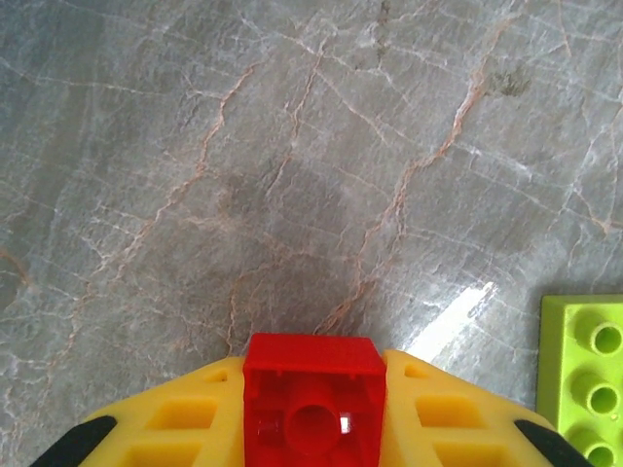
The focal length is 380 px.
1. Under 2.8 centimetres from the camera, point (x=503, y=409)?
(1) No
(2) Yes
(1)
2. Under 16 centimetres from the camera, point (x=362, y=286)?
(1) No
(2) Yes
(2)
3. Under 5 centimetres from the camera, point (x=510, y=25)?
(1) Yes
(2) No
(2)
4. Under 4 centimetres from the camera, point (x=245, y=19)?
(1) No
(2) Yes
(1)
